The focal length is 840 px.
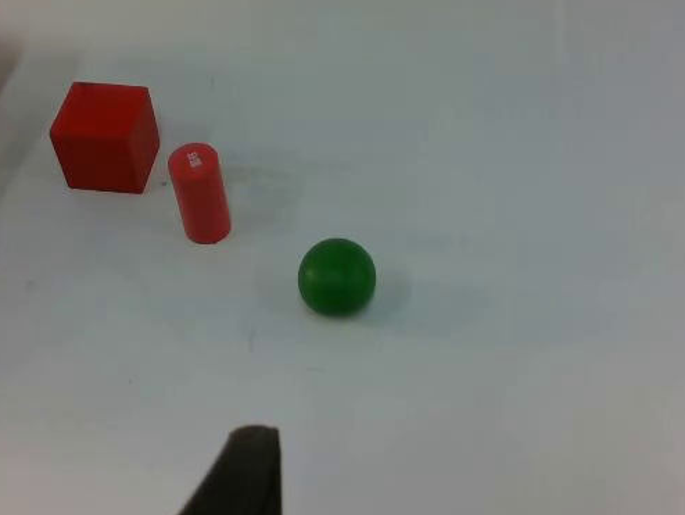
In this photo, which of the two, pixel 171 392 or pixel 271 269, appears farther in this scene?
pixel 271 269

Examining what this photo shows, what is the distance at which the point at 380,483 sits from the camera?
0.401 m

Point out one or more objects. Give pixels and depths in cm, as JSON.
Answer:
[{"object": "cube", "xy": [104, 135], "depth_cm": 49.5}, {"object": "ball", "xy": [336, 278], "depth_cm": 44.4}]

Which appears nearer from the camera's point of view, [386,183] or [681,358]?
[681,358]

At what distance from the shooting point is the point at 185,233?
506 millimetres

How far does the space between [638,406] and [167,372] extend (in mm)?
239

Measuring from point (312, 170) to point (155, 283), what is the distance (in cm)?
12.7

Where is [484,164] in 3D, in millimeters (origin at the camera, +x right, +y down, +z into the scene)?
(90, -59, 539)

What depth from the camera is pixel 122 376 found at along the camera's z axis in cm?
44.2

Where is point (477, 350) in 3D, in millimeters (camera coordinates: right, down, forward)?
(71, 49, 448)

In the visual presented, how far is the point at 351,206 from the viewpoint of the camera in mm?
518

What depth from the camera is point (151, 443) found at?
41.7 cm

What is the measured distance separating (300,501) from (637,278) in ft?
0.739

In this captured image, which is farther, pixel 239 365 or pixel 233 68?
pixel 233 68

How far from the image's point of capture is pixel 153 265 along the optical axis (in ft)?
1.611

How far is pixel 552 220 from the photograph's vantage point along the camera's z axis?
19.98 inches

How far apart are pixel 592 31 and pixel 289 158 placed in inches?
9.89

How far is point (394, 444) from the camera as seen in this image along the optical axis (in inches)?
16.29
